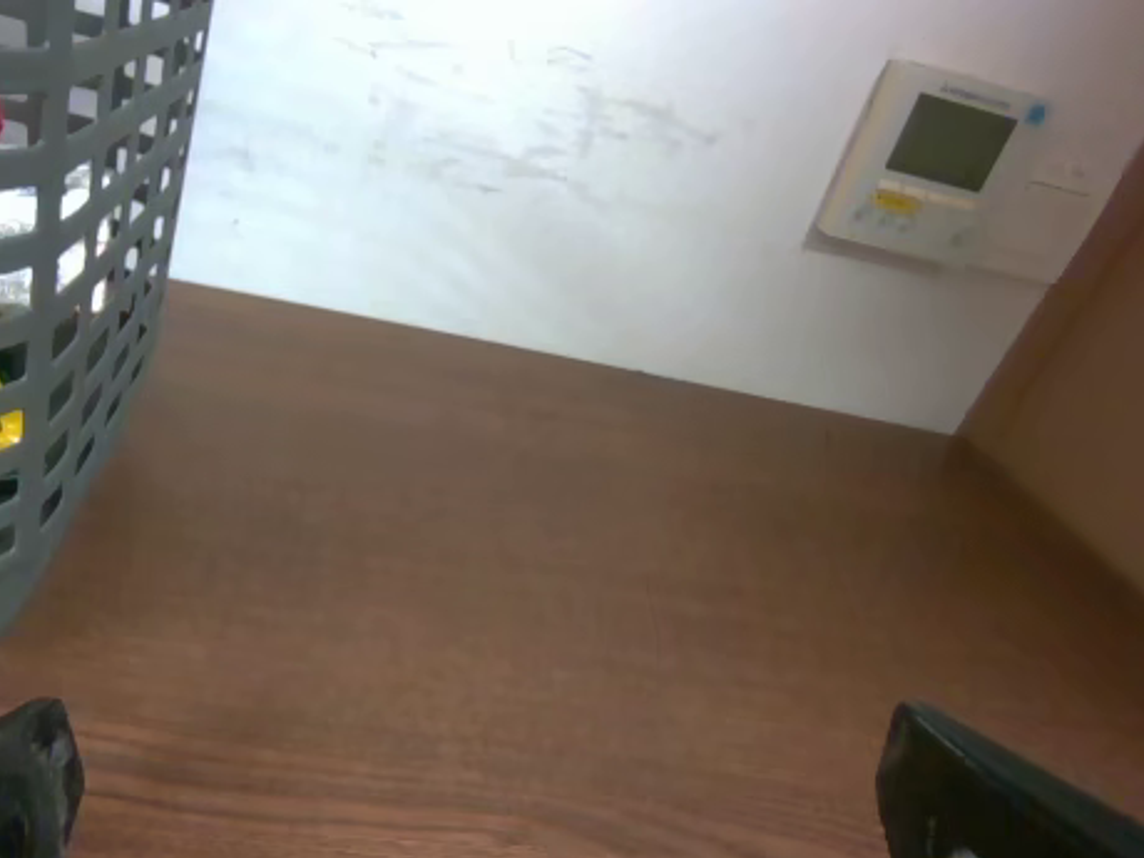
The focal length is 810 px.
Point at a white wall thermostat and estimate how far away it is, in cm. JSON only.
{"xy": [936, 162], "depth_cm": 58.1}
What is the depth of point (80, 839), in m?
0.24
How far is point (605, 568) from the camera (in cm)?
42.3
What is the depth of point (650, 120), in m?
0.56
